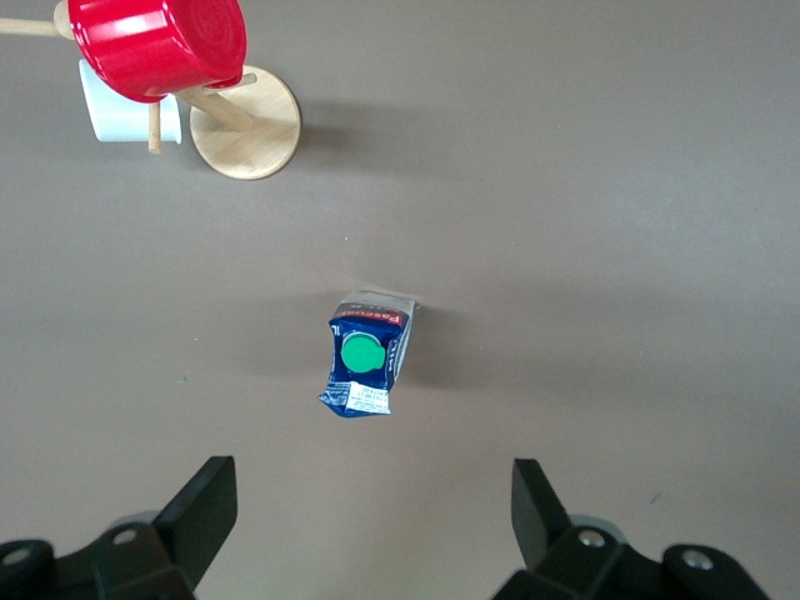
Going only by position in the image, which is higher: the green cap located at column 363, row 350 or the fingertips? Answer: the green cap located at column 363, row 350
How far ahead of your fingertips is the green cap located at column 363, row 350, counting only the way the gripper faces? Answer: about 23.6 cm
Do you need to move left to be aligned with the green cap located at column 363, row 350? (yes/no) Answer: yes
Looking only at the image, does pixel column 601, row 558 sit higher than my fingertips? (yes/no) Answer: no
